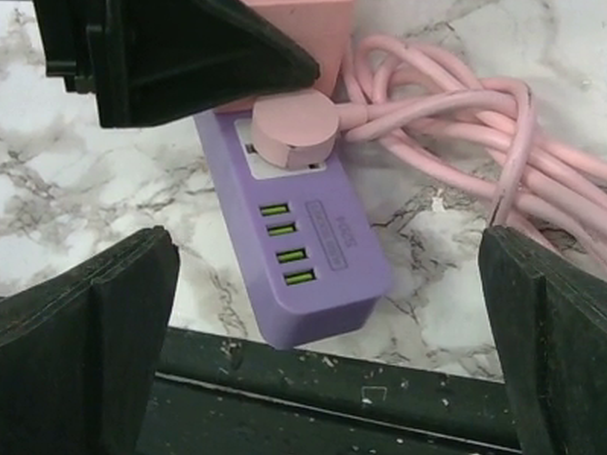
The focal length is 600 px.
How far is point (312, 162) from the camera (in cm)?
25.4
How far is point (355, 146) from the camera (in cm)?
29.8
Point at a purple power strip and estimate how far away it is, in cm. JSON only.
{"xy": [315, 270], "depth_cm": 23.1}
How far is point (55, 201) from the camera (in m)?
0.405
